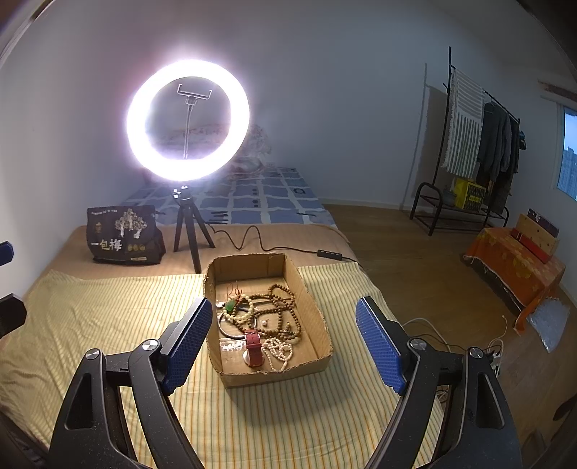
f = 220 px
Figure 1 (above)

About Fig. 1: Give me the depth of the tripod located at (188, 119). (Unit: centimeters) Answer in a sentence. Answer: I'd say 37.7 centimeters.
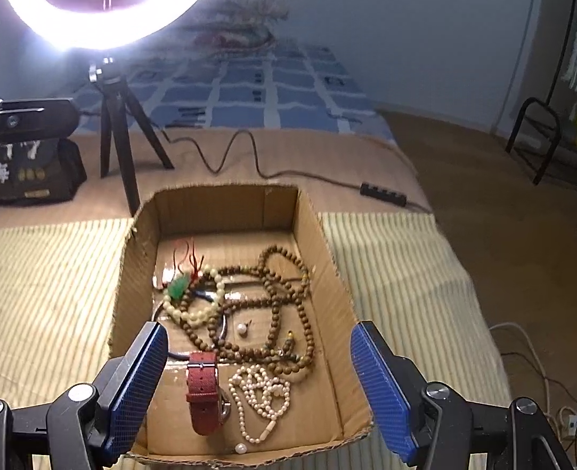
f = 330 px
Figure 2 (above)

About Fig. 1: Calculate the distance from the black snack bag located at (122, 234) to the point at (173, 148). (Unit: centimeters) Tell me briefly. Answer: ~26.4 centimeters
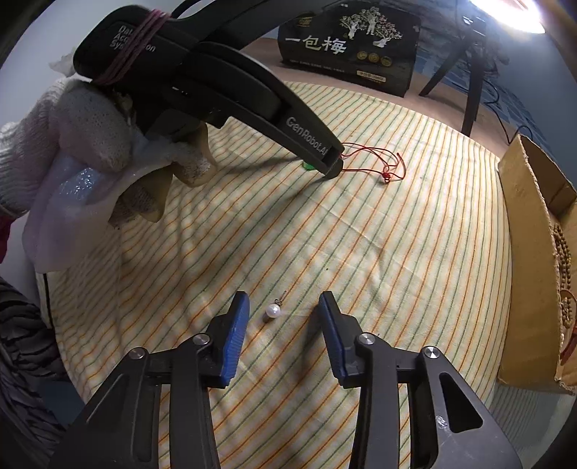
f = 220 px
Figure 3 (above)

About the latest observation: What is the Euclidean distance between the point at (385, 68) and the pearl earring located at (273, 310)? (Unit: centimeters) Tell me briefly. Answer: Somewhere around 35.5 centimeters.
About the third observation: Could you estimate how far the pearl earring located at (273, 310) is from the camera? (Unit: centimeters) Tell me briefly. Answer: Around 12.6 centimeters.
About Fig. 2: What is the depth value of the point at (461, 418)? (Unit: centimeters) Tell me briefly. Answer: Depth: 6.3 centimeters.
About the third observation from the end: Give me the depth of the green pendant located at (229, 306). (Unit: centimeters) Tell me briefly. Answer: 39.9 centimeters or so.
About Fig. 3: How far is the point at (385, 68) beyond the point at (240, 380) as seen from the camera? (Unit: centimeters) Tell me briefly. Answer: By about 12.2 centimeters.
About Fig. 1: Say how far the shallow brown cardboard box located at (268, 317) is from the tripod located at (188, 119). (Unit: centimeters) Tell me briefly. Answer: Around 43.0 centimeters, point to point.
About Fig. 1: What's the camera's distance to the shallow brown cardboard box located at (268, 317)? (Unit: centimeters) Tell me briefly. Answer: Approximately 39.9 centimeters.
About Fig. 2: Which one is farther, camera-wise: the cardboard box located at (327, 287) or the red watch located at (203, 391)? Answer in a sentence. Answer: The cardboard box is deeper.
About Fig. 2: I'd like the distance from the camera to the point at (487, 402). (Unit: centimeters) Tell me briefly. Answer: About 25.2 centimeters from the camera.
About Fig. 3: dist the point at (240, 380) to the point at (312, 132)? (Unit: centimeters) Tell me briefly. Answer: Roughly 13.6 centimeters in a straight line.
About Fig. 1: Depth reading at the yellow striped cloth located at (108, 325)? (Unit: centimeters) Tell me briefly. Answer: About 31.7 centimeters from the camera.
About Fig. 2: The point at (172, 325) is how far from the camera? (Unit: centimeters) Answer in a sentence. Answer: The point at (172, 325) sits about 28.2 centimeters away.
